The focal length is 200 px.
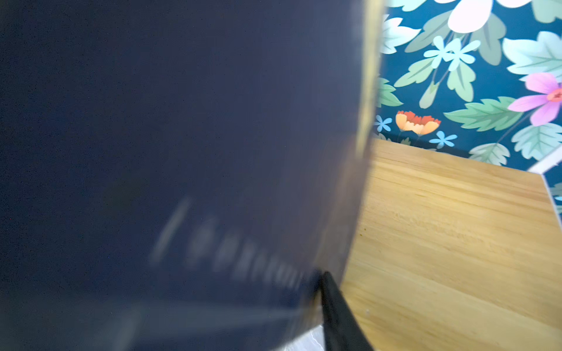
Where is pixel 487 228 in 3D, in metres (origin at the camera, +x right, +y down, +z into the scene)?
(0.176, 0.051, 0.180)

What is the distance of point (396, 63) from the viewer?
0.28m

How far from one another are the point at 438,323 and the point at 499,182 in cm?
15.5

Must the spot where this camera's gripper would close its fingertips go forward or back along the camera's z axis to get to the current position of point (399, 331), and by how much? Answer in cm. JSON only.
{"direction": "forward", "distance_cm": 4.9}

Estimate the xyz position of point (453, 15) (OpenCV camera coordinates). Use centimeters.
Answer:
(17.6, -16.0, 21.8)

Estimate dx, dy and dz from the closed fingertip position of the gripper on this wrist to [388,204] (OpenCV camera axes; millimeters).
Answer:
(96, -17, 105)

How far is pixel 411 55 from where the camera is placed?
0.858ft

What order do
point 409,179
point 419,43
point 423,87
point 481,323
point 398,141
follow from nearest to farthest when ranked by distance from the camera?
point 481,323 → point 409,179 → point 419,43 → point 423,87 → point 398,141

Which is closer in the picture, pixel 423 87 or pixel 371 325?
pixel 371 325

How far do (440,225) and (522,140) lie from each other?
21.0 cm

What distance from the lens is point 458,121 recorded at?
11.35 inches

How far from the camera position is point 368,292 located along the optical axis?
0.16 meters

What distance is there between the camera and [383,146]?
0.24 m

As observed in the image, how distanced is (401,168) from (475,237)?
0.280 ft

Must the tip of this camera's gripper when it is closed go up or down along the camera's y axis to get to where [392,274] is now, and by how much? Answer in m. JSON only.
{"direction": "down", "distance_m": 0.031}

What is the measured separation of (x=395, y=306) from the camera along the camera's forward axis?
15.2 cm

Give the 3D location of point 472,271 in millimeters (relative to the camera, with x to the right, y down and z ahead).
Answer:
(145, 79, 161)

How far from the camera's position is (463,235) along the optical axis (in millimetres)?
178

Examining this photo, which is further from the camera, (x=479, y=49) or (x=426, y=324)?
(x=479, y=49)

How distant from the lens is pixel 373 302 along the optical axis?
15.4 cm

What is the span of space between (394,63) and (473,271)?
0.25 metres

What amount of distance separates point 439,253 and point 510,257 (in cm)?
5.5

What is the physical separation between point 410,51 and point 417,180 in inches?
6.42

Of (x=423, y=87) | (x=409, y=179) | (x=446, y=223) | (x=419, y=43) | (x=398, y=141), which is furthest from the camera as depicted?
(x=398, y=141)

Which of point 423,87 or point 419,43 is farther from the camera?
point 423,87

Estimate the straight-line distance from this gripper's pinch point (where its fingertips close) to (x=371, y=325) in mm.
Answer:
97

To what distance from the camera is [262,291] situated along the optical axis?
0.08 meters
